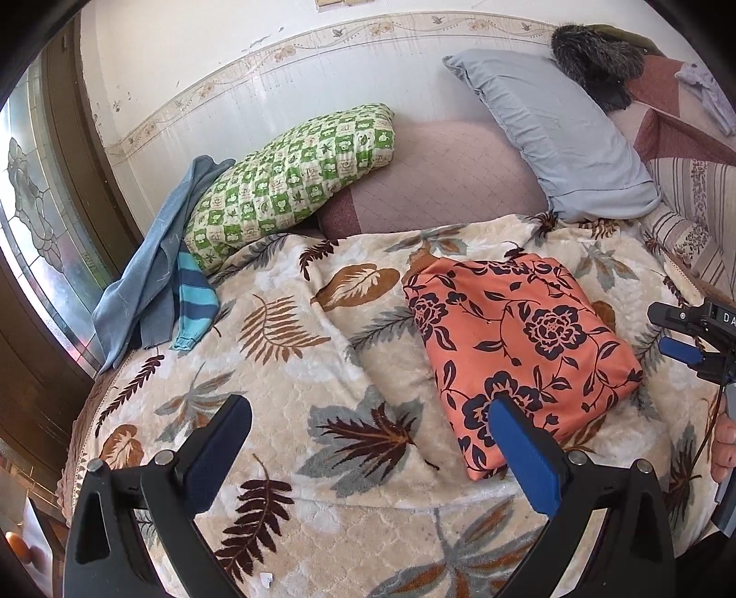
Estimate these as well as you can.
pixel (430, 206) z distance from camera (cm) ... 57.7
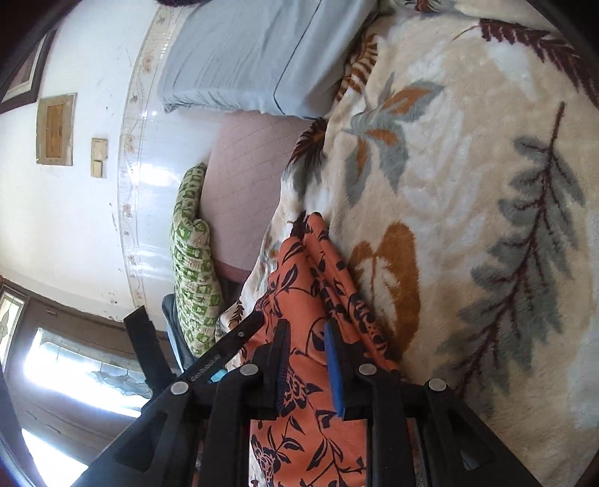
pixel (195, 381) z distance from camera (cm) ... 15.6
